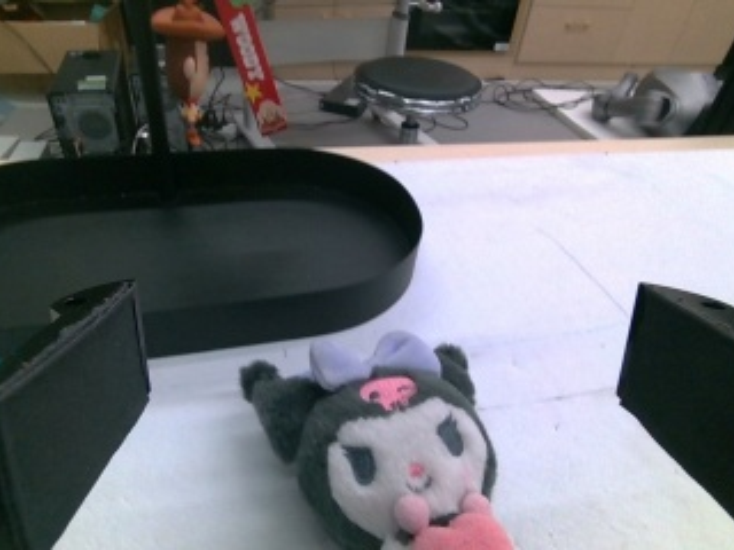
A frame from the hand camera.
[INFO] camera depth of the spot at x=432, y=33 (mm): 2589
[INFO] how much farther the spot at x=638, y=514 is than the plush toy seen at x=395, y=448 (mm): 50
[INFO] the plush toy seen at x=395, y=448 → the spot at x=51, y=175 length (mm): 287
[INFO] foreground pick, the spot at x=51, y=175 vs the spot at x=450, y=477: spot at x=450, y=477
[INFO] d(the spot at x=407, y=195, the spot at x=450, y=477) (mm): 198
